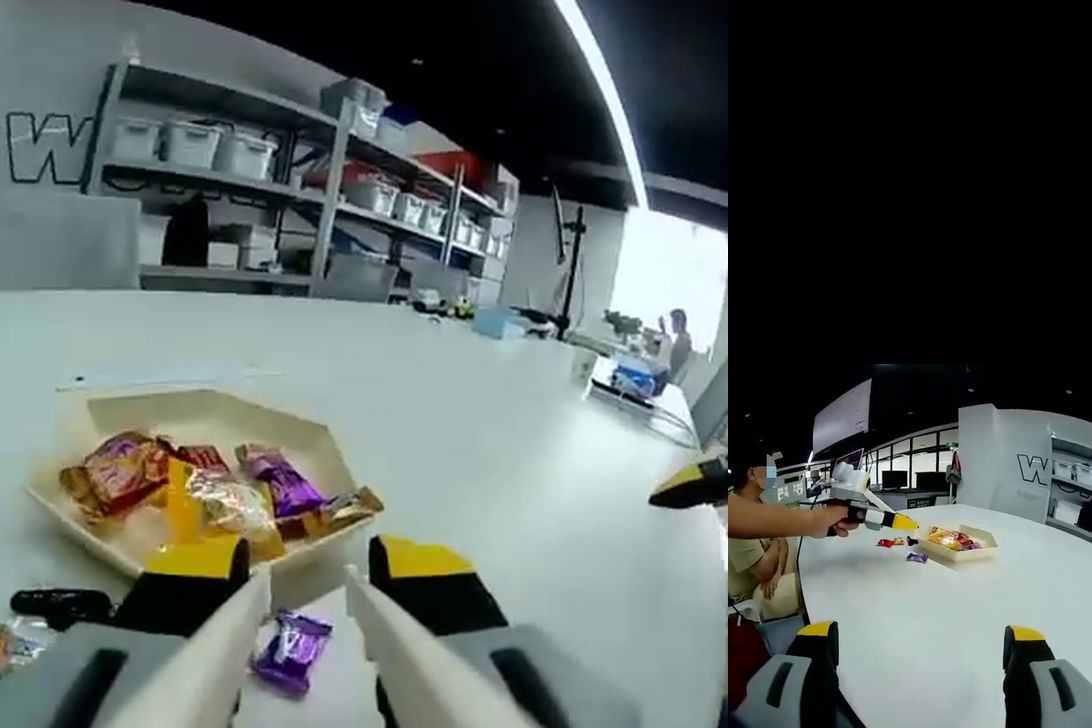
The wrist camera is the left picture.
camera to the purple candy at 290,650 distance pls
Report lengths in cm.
about 13.6 centimetres
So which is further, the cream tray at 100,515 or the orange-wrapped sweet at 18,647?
the cream tray
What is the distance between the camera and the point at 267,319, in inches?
about 32.8 inches
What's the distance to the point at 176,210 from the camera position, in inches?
about 87.9 inches
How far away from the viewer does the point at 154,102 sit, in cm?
about 184.1 centimetres
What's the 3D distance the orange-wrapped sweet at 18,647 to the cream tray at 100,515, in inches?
about 3.5 inches
